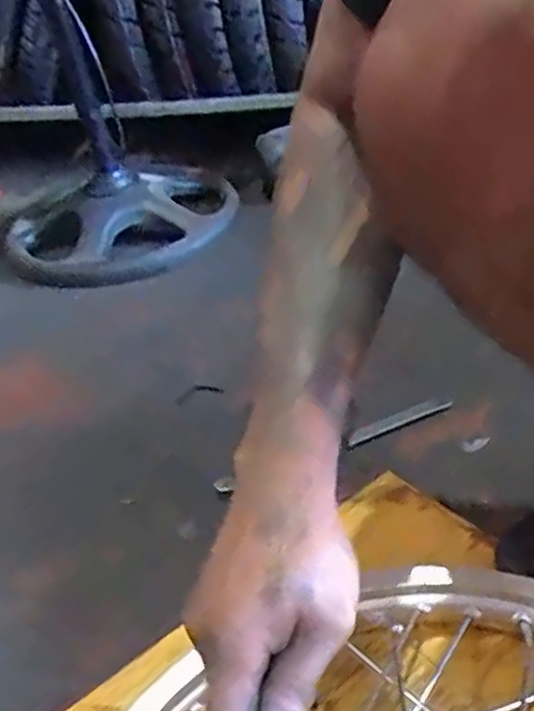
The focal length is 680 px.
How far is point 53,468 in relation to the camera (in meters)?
0.936

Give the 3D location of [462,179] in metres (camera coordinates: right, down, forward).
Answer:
(0.070, -0.062, 0.245)

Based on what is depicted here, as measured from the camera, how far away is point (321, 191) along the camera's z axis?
37.8 centimetres

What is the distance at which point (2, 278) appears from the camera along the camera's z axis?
118.2 centimetres

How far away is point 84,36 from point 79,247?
12.02 inches

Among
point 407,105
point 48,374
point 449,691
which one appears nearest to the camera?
point 407,105

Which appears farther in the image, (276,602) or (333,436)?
(333,436)

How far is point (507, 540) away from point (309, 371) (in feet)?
0.949

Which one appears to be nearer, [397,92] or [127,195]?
[397,92]

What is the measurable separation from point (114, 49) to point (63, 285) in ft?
1.294

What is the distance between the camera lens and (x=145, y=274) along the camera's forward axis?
1.075m

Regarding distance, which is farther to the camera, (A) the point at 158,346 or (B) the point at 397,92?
(A) the point at 158,346

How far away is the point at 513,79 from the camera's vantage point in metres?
0.228

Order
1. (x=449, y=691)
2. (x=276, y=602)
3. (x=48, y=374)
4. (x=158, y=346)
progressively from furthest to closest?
(x=158, y=346)
(x=48, y=374)
(x=449, y=691)
(x=276, y=602)

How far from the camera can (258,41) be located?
116.6 centimetres

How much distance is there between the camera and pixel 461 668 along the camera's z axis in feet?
1.535

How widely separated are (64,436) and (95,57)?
0.594 meters

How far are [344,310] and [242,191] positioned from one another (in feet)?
3.188

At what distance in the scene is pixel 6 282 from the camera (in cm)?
117.0

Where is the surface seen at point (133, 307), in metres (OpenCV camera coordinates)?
(-0.189, -0.064, 1.043)

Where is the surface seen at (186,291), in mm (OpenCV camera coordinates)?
(-119, -93, 1103)

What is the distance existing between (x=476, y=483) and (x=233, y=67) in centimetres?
84.4

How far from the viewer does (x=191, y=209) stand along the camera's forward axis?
1204mm
